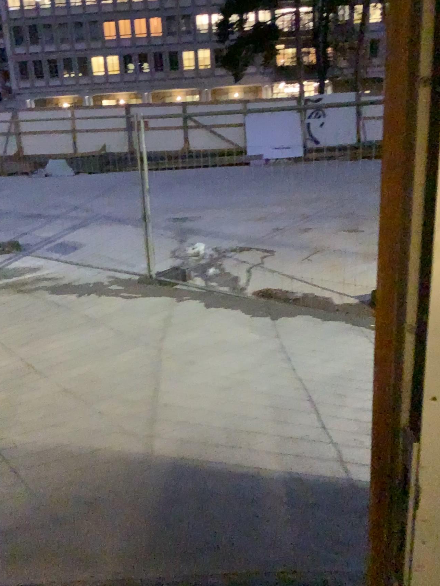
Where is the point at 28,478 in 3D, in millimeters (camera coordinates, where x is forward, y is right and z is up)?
(2520, -893, -866)

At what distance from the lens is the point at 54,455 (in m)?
2.71

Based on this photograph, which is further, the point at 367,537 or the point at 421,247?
the point at 367,537

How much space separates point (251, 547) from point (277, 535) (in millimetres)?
117

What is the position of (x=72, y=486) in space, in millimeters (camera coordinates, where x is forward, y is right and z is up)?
(2430, -665, -869)

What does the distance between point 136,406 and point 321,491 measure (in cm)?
132

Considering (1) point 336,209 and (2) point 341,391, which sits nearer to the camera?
(2) point 341,391

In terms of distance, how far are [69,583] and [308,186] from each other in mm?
3734

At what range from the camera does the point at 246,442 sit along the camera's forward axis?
2739mm

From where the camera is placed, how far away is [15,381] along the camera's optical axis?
370 cm

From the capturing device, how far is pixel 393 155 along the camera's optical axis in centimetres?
63

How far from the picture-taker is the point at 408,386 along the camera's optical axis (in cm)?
65

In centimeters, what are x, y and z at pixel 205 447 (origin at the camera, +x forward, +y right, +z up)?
(271, -7, -77)

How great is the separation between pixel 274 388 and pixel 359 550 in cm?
145

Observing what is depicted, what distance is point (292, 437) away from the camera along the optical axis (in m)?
2.76

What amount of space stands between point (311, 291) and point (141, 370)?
1854mm

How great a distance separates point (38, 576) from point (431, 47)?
202 cm

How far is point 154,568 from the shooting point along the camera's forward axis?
191 cm

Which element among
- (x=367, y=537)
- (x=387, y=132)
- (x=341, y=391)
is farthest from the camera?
(x=341, y=391)

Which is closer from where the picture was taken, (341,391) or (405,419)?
(405,419)

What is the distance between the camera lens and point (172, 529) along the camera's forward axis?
83.0 inches

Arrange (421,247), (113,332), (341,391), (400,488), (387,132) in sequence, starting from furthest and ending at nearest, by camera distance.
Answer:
(113,332) → (341,391) → (400,488) → (387,132) → (421,247)

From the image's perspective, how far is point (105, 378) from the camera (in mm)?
3662
